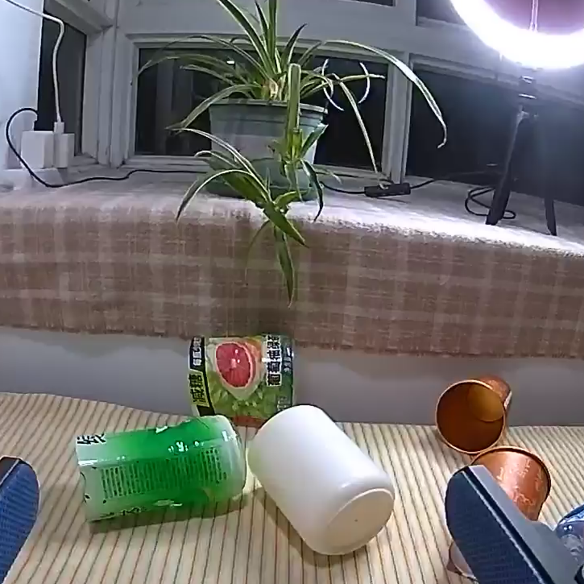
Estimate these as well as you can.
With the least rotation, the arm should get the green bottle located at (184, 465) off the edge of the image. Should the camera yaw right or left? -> Right.
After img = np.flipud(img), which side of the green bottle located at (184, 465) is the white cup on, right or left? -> Right.
